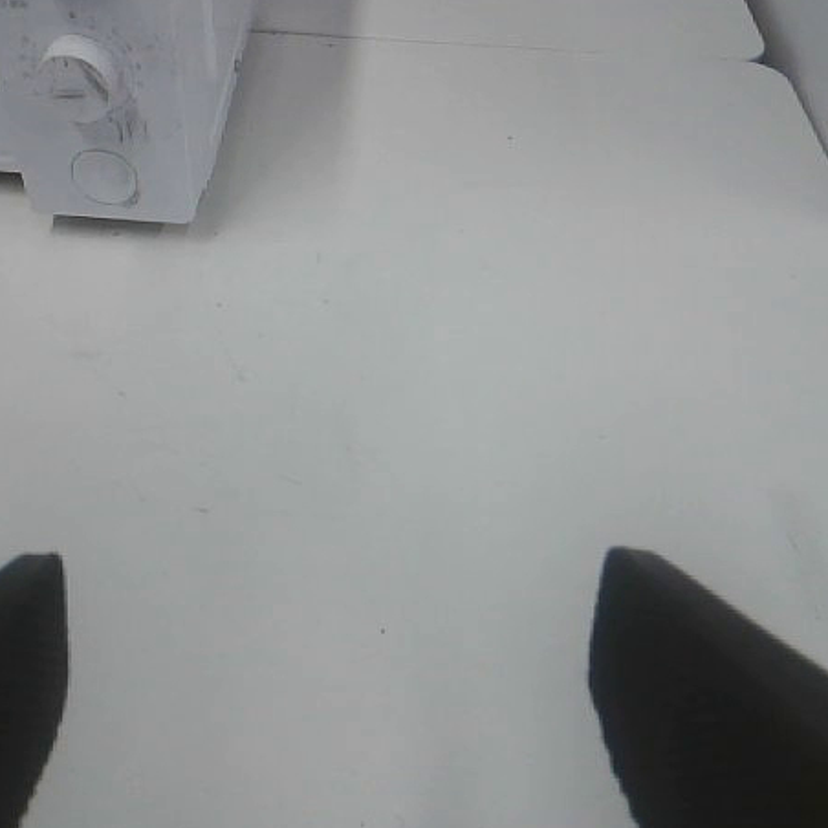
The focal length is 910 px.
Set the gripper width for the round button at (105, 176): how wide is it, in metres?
0.035 m
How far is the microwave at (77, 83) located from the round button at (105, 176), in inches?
2.6 in
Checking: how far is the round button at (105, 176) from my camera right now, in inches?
19.6 in
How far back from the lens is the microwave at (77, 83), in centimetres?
43.8 cm
